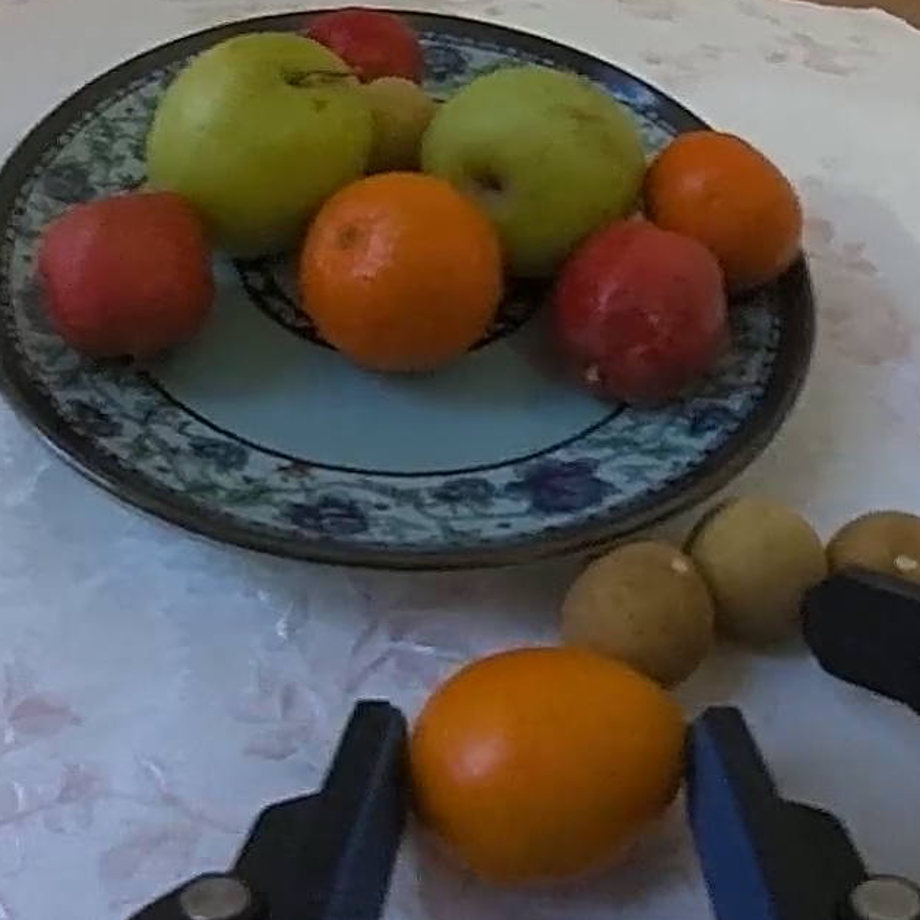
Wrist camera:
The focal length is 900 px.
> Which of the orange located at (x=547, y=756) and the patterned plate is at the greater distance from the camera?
the patterned plate
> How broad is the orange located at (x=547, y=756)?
3.5 centimeters
